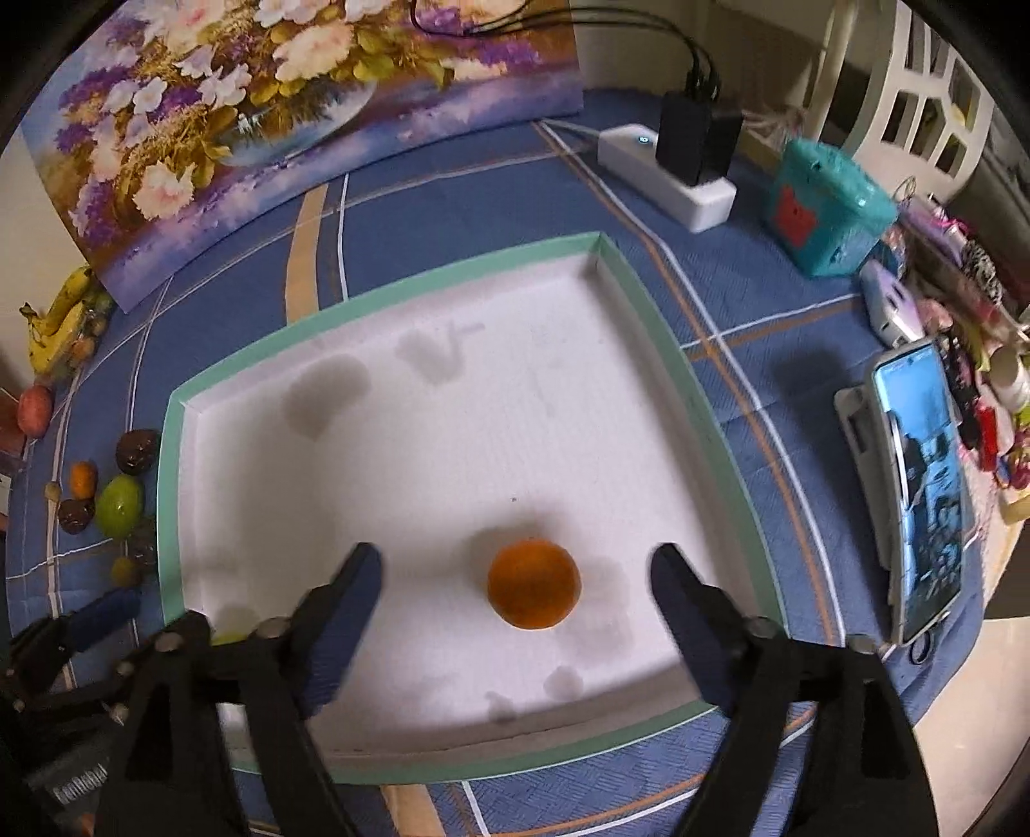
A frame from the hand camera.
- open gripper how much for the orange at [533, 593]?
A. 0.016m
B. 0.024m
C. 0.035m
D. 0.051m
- C. 0.035m
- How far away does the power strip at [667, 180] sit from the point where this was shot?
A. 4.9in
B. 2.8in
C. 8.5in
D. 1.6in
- C. 8.5in
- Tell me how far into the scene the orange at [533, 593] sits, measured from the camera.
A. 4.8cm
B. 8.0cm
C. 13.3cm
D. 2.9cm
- C. 13.3cm
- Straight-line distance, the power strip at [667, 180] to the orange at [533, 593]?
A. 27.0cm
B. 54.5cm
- A. 27.0cm
